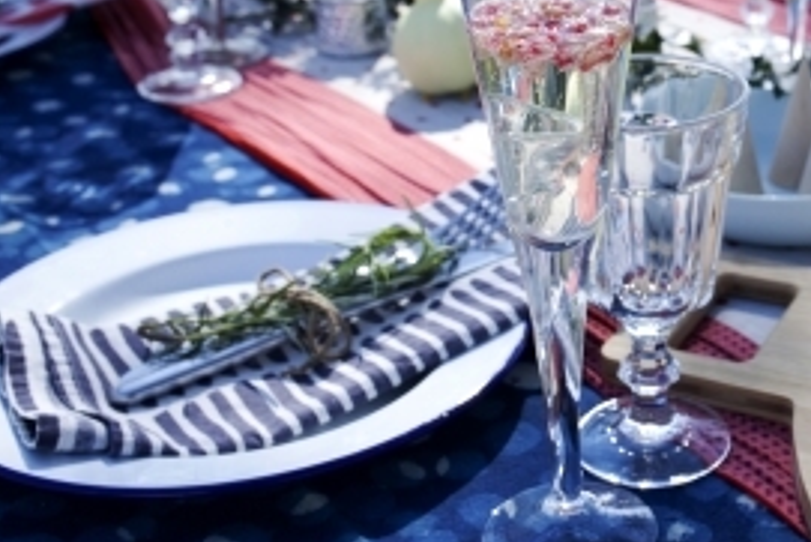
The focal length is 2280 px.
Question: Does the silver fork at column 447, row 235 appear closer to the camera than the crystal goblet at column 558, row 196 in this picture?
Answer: no

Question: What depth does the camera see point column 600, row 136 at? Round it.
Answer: 78 centimetres from the camera.

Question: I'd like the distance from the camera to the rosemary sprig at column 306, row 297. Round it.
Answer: Approximately 87 centimetres.

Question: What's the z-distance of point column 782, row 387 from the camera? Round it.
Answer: 86 centimetres or so.

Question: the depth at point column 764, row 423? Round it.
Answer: 87 centimetres from the camera.

